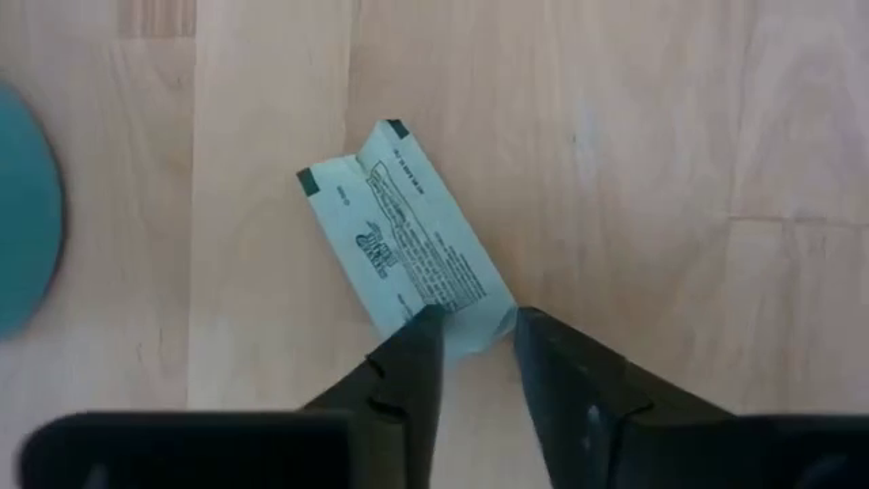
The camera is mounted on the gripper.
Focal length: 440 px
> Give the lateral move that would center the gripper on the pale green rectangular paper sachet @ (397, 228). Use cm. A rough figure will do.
left 2 cm
